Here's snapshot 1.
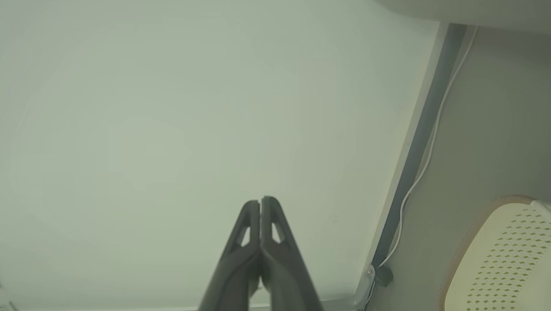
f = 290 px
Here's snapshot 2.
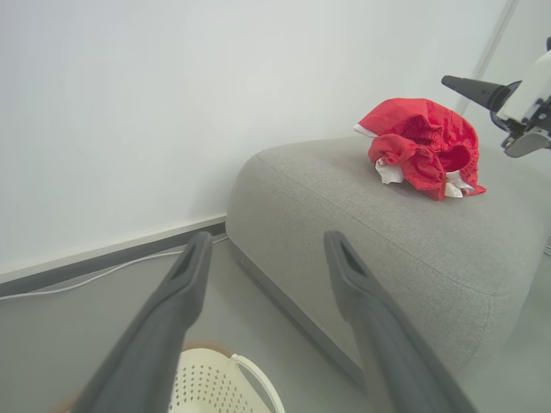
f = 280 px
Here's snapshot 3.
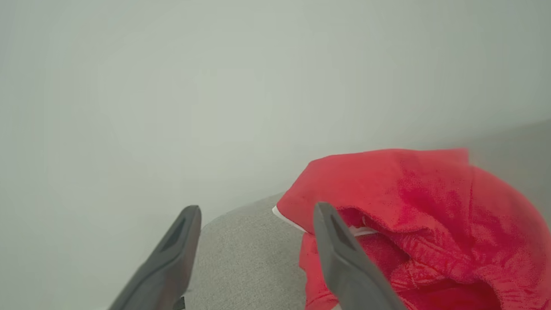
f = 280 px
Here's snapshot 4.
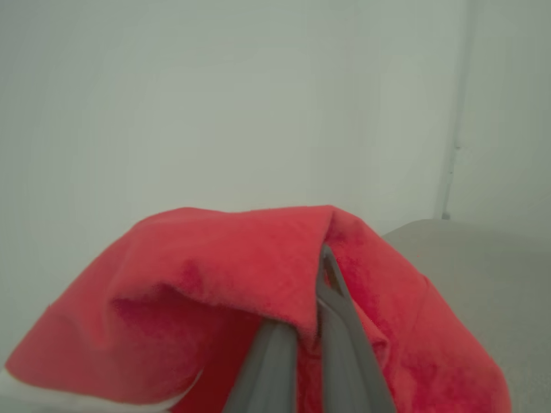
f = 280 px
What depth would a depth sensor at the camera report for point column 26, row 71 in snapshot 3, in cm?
Close to 34.3 centimeters.
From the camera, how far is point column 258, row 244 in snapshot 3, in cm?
The depth is 33.5 centimeters.
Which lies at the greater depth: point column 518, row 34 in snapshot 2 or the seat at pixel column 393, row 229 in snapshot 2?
Point column 518, row 34 in snapshot 2 is farther.
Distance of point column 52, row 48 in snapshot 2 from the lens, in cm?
Roughly 44.1 centimeters from the viewpoint.
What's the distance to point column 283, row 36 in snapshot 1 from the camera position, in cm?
Its depth is about 66.8 centimeters.
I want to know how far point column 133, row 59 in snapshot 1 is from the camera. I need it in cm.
It's roughly 62.4 centimeters from the lens.
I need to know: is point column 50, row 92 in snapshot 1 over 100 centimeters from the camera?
No.
